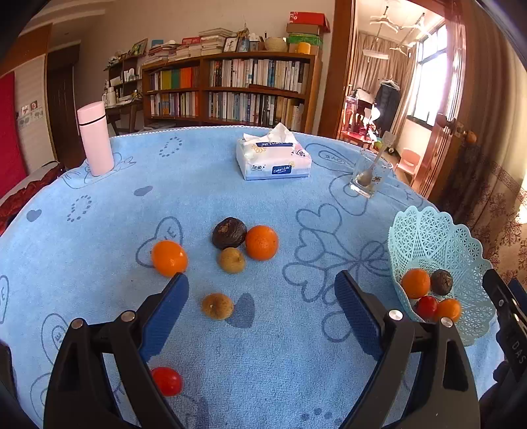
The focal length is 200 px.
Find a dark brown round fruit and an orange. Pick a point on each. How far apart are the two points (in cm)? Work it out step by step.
Dark brown round fruit: at (229, 233), depth ≈ 22.6 cm
Orange: at (260, 239), depth ≈ 21.2 cm
Gap across the image ≈ 3.5 cm
Depth gap = 22.6 − 21.2 = 1.4 cm
Total distance = √(gap across the image² + depth gap²) = √(3.5² + 1.4²) = 3.8 cm
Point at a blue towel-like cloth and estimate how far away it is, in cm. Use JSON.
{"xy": [286, 361], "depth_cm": 14.4}
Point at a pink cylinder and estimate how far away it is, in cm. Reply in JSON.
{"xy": [101, 166], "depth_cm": 33.1}
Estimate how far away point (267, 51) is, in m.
0.933
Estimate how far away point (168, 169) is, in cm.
35.4
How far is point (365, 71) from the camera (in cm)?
336.1
